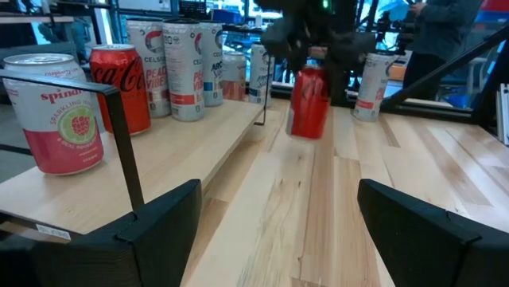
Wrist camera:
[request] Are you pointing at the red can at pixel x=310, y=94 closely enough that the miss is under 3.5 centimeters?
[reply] nope
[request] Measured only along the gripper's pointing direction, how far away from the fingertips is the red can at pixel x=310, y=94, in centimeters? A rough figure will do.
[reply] Approximately 29 centimeters.
